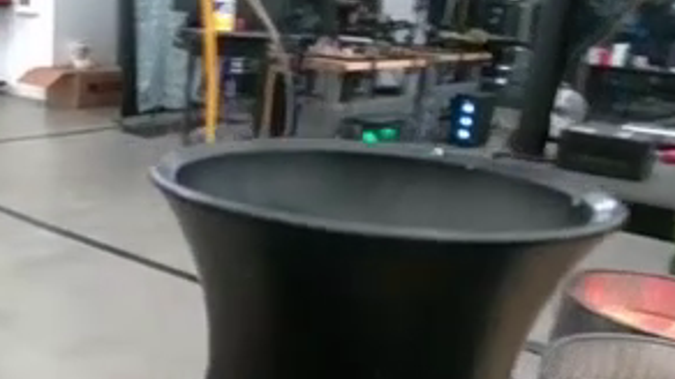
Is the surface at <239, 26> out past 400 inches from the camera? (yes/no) no
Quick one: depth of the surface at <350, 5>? 562 centimeters
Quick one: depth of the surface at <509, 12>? 583 centimeters
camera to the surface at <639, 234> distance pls 105 centimeters
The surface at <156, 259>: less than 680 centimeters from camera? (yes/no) yes
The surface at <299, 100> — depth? 498 centimeters
